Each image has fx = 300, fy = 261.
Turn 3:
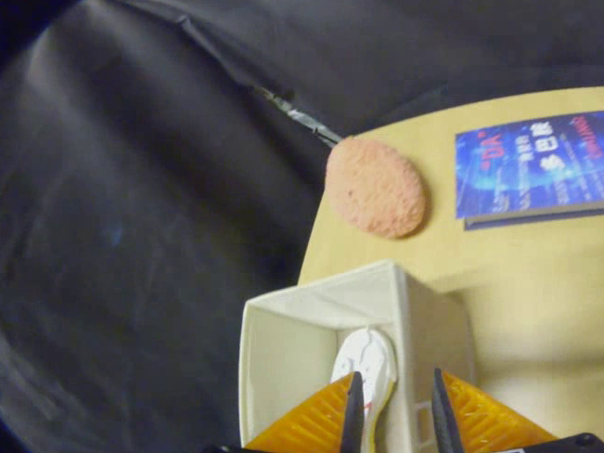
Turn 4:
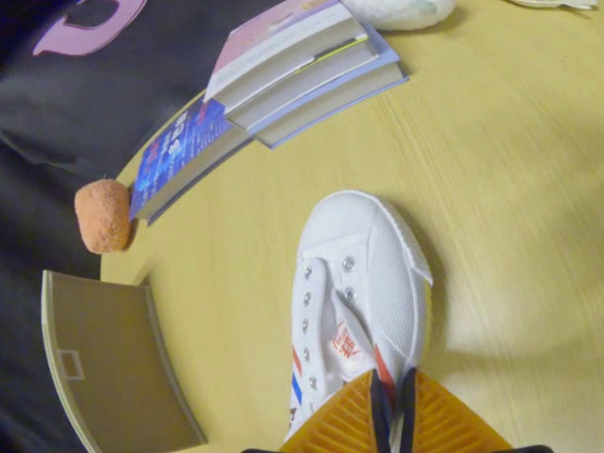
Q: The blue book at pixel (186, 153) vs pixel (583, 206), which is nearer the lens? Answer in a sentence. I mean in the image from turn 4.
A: Pixel (583, 206) is nearer the lens.
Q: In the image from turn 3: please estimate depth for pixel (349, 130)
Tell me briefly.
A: Depth: 762 mm.
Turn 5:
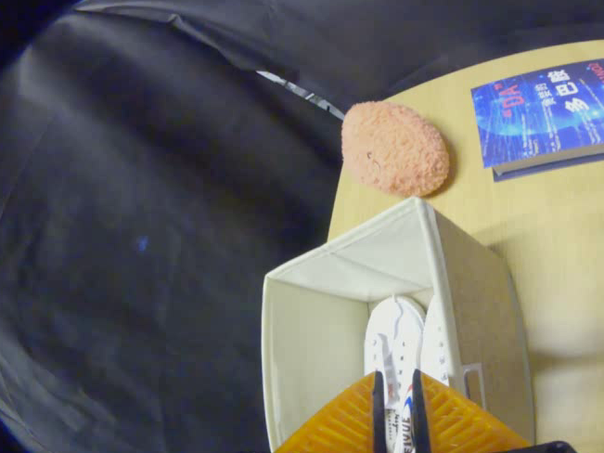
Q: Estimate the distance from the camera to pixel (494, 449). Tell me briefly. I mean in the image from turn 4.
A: 54 mm or so.
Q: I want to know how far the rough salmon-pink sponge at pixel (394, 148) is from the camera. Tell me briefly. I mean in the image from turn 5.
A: Estimated at 368 mm.
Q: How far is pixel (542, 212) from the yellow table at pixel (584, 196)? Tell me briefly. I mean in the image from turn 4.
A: Just about 37 mm.
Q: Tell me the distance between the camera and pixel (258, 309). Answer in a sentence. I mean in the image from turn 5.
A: I'd estimate 612 mm.
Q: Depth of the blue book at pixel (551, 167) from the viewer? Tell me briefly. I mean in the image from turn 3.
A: 274 mm, roughly.
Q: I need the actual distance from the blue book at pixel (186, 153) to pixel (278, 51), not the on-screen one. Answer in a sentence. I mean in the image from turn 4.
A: My estimate is 213 mm.
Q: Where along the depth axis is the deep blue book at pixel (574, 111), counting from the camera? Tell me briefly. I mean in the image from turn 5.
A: 219 mm or so.
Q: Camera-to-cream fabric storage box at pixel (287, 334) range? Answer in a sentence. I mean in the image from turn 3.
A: It's roughly 341 mm from the lens.
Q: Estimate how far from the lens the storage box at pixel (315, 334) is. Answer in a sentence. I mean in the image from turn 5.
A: That's 311 mm.
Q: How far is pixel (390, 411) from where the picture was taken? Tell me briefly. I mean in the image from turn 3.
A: Approximately 295 mm.
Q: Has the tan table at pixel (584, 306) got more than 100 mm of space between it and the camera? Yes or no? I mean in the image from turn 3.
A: Yes
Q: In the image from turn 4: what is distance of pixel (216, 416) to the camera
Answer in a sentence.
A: It's roughly 289 mm from the lens.
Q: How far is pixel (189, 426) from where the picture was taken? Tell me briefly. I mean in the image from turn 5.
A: Close to 456 mm.
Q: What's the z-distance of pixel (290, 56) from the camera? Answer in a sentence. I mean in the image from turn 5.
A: The depth is 611 mm.
